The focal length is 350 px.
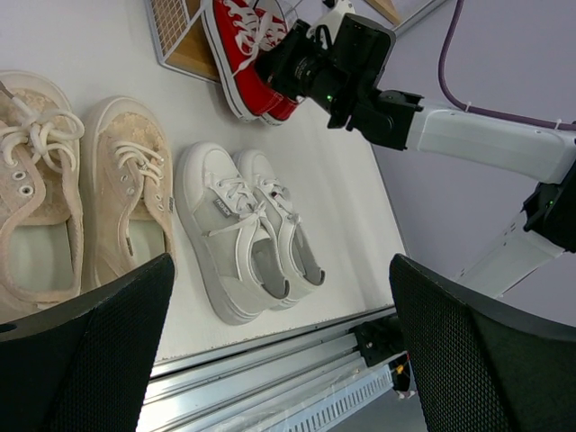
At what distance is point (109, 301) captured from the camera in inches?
3.69

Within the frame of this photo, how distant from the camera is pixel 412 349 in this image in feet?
0.403

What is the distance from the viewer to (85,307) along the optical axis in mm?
89

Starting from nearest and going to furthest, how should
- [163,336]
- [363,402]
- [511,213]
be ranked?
[163,336] < [363,402] < [511,213]

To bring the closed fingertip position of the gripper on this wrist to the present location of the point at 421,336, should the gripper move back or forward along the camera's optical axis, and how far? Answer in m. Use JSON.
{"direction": "back", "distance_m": 0.035}

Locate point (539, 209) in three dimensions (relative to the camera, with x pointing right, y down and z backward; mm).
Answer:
(304, -11, -424)

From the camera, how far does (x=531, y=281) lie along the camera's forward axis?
78.9 centimetres

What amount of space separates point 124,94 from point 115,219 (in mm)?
219

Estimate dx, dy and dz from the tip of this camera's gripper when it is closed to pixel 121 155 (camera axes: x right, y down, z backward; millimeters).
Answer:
(-157, -78, -186)

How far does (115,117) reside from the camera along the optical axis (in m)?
0.370

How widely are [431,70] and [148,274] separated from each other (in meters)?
1.023

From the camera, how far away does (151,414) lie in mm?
339

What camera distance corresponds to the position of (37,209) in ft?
0.895

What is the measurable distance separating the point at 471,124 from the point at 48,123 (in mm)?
420

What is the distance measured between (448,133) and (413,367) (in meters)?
0.357

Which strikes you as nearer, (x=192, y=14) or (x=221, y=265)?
(x=221, y=265)

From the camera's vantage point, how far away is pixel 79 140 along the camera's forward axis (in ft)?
1.178

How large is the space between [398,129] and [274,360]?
336 millimetres

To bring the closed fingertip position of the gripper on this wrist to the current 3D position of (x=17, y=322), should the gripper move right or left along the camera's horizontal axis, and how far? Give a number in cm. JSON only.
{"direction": "left", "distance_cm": 5.6}

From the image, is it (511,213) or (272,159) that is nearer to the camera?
(272,159)

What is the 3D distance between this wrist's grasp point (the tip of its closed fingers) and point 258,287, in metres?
0.255

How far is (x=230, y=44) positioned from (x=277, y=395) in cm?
49.5

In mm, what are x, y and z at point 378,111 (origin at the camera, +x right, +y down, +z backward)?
(109, -131, -431)

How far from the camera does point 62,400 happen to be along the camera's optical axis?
0.074 meters

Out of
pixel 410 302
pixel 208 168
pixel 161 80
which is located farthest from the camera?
pixel 161 80

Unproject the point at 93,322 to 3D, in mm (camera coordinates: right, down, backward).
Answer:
(-48, 26, -86)

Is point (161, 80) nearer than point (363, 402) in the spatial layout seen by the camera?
Yes
